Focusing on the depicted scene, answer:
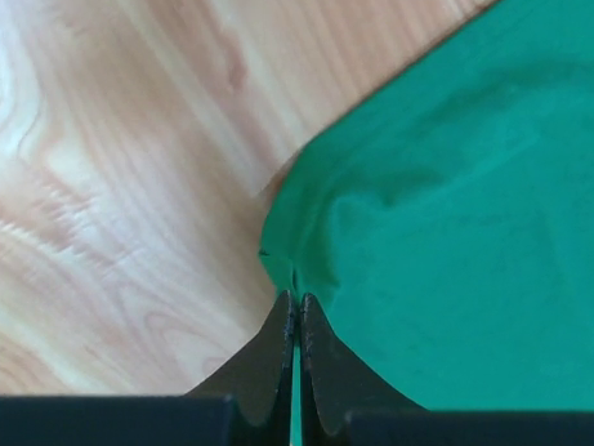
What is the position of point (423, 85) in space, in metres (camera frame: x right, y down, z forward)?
(0.057, -0.062, 0.229)

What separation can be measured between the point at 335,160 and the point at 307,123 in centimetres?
2.3

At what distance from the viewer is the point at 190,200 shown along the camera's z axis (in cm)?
21.1

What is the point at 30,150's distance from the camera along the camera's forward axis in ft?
0.591

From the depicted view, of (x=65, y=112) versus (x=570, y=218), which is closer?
(x=65, y=112)

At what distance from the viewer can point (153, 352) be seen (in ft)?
0.779

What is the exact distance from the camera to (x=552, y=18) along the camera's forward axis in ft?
0.789

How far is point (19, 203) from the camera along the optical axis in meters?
0.186

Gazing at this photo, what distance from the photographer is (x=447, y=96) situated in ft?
0.773

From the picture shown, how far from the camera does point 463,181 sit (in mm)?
258

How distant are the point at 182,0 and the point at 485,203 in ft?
0.610

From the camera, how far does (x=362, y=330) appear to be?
28.2 cm

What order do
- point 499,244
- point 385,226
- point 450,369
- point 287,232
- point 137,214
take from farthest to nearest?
1. point 450,369
2. point 499,244
3. point 385,226
4. point 287,232
5. point 137,214

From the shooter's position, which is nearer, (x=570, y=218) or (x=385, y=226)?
(x=385, y=226)

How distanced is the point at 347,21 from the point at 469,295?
0.182m

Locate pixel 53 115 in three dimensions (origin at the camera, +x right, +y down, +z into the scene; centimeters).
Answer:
(-8.6, -3.8, 17.8)

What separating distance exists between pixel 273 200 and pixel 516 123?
13.0 cm

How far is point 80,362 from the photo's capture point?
0.225 meters

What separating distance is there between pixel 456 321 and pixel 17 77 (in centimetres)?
26.4

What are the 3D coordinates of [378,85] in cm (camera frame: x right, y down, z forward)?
(3.6, -6.0, 22.2)

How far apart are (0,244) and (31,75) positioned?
0.065 metres

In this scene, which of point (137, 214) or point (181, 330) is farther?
point (181, 330)

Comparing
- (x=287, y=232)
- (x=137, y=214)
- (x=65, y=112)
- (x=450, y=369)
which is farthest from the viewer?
(x=450, y=369)
